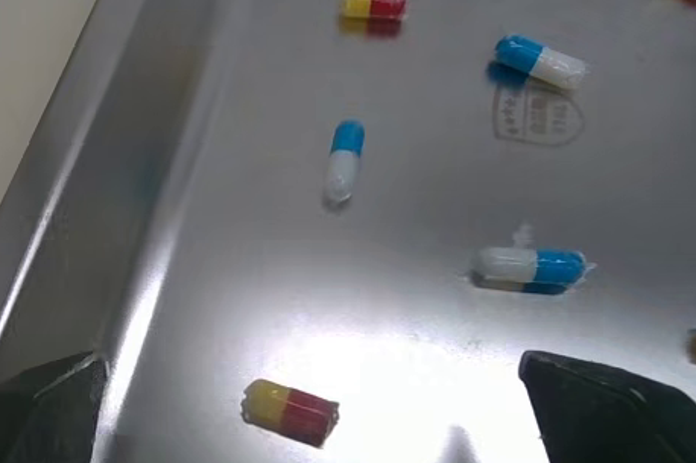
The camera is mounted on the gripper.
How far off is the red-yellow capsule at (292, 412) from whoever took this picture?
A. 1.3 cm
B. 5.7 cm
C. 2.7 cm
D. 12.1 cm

D

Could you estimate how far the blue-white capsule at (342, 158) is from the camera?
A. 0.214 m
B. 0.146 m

B

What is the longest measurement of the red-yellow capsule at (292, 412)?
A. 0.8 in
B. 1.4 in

A

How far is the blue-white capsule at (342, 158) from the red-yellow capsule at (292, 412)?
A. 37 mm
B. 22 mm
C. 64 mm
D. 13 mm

C

